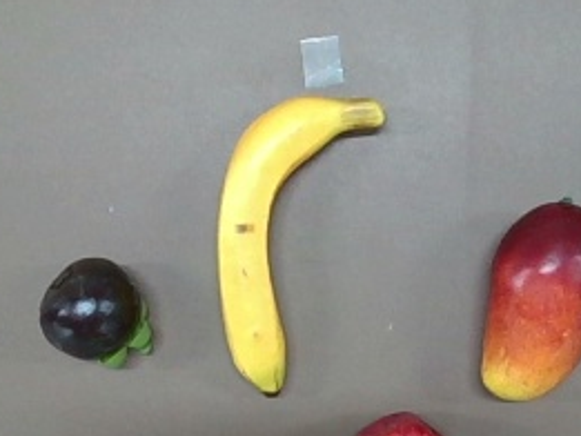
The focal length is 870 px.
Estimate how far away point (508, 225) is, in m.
0.542
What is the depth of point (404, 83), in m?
0.535
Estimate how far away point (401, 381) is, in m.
0.557
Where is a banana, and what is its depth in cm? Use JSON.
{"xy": [299, 127], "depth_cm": 51.2}
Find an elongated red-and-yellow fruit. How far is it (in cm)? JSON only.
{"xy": [546, 272], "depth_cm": 48.7}
